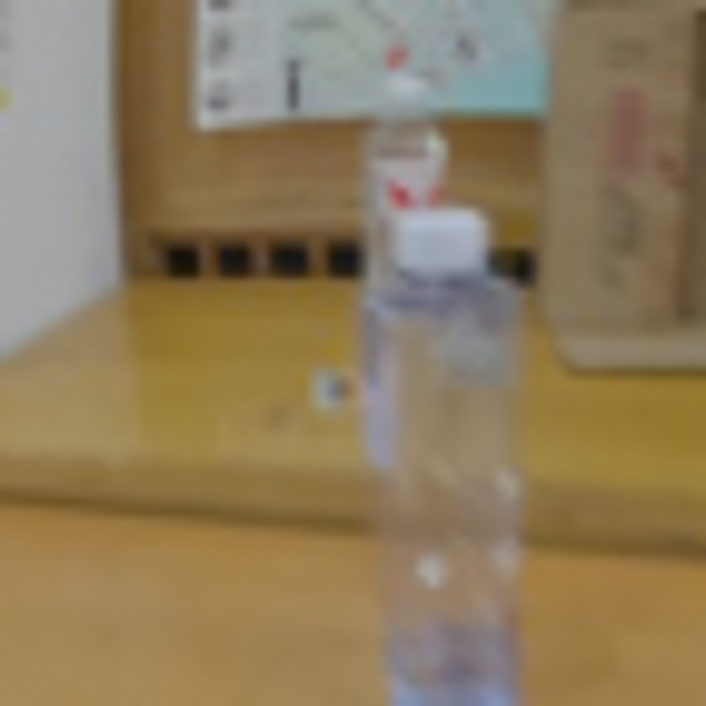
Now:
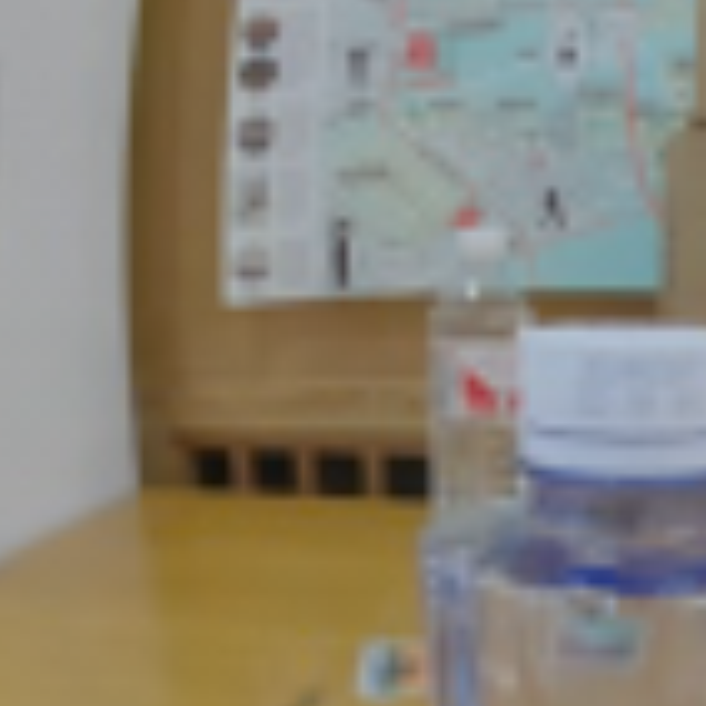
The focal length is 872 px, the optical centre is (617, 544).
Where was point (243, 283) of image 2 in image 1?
[212, 112]
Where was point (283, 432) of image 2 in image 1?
[242, 229]
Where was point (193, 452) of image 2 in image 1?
[167, 249]
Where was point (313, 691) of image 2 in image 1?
[283, 406]
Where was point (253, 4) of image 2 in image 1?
out of view
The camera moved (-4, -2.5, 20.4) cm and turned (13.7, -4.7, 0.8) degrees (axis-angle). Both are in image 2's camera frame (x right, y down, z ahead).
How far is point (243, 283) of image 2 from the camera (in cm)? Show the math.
In image 1: (212, 112)
Lens distortion: too large to triangulate
Depth by eye ≈ 76.4 cm
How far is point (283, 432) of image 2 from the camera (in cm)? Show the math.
In image 1: (242, 229)
Lens distortion: too large to triangulate
Depth by eye ≈ 82.4 cm
